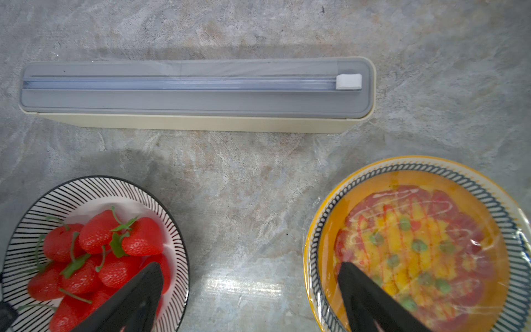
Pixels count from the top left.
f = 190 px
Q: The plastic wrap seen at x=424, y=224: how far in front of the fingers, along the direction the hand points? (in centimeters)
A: About 8.7 centimetres, forward only.
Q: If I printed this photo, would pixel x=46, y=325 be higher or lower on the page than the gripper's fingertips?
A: In the photo, pixel x=46, y=325 appears lower than the gripper's fingertips.
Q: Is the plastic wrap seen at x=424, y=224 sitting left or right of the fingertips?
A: I'd say right.
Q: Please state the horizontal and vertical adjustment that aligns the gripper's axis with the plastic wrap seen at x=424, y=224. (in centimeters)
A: You'd move 17.6 centimetres to the right and 4.9 centimetres down.
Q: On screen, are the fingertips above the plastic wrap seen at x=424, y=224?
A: No.
